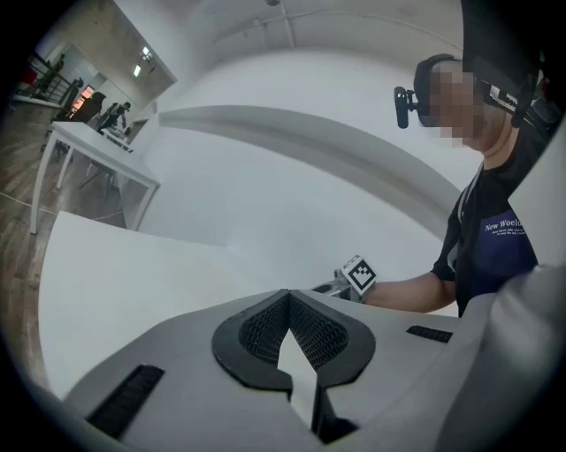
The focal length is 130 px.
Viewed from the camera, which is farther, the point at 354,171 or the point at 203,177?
the point at 203,177

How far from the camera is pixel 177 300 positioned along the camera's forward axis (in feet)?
0.624

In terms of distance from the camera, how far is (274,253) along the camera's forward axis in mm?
569

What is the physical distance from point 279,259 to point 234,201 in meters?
0.383

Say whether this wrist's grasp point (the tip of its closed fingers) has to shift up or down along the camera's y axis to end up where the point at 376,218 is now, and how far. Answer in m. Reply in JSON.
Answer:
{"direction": "up", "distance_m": 0.084}

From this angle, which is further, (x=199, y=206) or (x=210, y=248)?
(x=199, y=206)

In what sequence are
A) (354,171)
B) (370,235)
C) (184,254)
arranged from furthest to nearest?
(354,171)
(370,235)
(184,254)

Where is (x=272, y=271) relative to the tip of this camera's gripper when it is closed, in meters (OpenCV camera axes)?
(-0.062, 0.145, 0.444)

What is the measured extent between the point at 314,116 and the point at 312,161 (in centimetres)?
21.7

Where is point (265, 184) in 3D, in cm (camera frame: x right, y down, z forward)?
(-9.9, -20.6, 65.2)

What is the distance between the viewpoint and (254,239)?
1.975 ft

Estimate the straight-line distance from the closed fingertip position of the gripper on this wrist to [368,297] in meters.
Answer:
0.296

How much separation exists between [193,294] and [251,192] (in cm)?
53.4

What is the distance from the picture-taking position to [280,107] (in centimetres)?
55.1

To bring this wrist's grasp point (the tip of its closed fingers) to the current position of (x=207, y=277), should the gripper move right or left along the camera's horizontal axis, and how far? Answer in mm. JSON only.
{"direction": "left", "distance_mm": 226}

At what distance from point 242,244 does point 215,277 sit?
0.264 meters

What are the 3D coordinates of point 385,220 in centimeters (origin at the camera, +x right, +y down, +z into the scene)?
(43.2, -2.3, 50.0)

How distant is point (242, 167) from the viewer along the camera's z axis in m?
0.712

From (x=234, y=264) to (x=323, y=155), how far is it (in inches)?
26.38

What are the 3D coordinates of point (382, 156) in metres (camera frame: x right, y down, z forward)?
(0.440, -0.313, 0.487)

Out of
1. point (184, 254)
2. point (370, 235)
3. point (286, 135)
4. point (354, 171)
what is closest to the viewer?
point (184, 254)

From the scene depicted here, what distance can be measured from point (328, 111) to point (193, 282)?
0.812 m

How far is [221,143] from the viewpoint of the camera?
31.99 inches

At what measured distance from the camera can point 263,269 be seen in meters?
0.564

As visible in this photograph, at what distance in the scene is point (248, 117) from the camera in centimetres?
73.1

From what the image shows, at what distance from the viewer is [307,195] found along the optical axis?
595mm

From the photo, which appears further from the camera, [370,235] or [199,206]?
[199,206]
